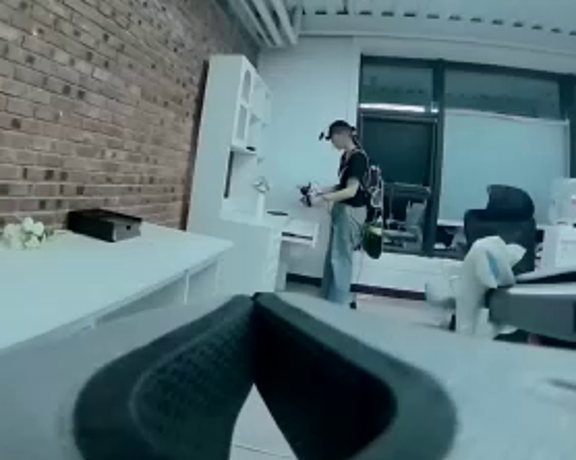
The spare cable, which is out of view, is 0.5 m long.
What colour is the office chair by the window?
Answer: The office chair is black.
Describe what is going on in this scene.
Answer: A person wearing a cap and a backpack-like rig stands beside a tall cabinet, holding something in front of them. The room also has a long counter, a desk chair and large windows. The dark jaws of a gripper fill the bottom of the view.
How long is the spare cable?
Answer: 0.5 m
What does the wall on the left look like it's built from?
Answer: It looks like it's built from bricks.
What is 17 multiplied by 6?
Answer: It's 102.
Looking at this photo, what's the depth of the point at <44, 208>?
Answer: 1.05 m
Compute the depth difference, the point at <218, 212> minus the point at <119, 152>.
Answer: 0.72 m
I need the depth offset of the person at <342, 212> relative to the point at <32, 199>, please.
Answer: 1.53 m
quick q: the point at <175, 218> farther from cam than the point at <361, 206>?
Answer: no
